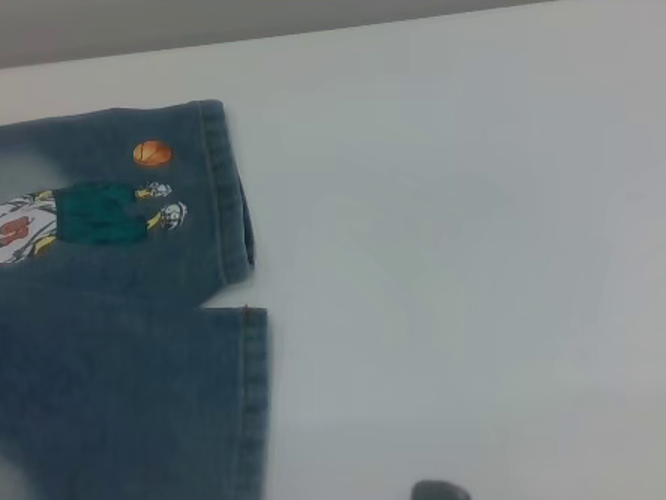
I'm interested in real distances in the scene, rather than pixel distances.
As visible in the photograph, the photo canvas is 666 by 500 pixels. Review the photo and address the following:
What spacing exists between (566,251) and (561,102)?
134 millimetres

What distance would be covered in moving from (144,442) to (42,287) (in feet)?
0.429

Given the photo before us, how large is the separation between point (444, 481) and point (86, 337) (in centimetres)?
22.7

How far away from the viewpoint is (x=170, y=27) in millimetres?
749

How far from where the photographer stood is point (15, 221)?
0.604 metres

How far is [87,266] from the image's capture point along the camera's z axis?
57.4 cm

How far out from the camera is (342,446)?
1.598 ft

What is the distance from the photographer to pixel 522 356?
514 millimetres

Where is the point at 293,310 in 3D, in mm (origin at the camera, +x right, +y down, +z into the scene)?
(-24, 36, 549)

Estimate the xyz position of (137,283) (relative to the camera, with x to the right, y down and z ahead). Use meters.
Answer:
(-0.122, 0.021, 0.566)

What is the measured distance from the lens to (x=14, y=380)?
523 mm

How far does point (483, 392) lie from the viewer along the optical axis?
0.500 metres

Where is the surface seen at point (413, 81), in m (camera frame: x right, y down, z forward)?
(0.058, -0.122, 0.671)

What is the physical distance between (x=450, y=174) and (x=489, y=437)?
0.196 meters

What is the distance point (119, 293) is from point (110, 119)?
0.158m

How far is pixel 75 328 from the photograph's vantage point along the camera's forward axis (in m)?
0.545

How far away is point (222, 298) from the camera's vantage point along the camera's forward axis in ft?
1.838

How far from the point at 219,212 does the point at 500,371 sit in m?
0.211
